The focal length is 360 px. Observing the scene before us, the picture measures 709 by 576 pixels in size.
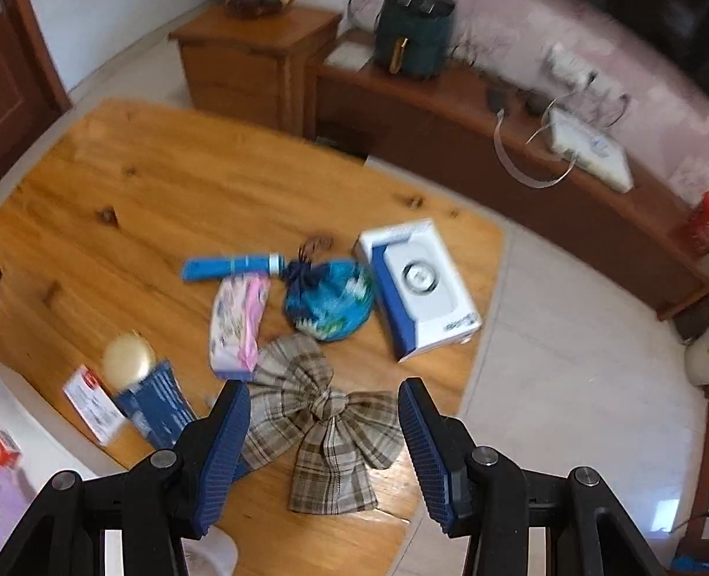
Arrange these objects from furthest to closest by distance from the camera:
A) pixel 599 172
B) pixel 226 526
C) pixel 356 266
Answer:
1. pixel 599 172
2. pixel 356 266
3. pixel 226 526

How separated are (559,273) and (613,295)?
0.307 m

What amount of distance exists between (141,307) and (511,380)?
3.337 ft

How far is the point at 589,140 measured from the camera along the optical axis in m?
0.910

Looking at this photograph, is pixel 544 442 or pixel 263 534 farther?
pixel 544 442

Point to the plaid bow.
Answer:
(325, 441)

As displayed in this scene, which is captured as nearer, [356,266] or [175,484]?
[175,484]

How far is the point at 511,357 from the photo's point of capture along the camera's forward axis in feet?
3.366

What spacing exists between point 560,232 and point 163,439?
128.8 centimetres

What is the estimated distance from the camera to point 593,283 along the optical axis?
1182 millimetres

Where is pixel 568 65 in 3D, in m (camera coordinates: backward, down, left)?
(-0.852, -0.721, -0.739)

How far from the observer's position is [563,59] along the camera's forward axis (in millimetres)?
846

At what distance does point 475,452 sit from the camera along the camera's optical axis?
0.079 metres

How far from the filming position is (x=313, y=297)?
0.305 metres

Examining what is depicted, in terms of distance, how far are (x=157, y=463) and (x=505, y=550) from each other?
79 mm

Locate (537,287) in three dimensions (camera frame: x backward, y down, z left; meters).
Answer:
(-1.134, 0.001, -0.645)

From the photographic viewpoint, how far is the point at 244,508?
0.771ft

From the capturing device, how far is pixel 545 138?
94.0cm
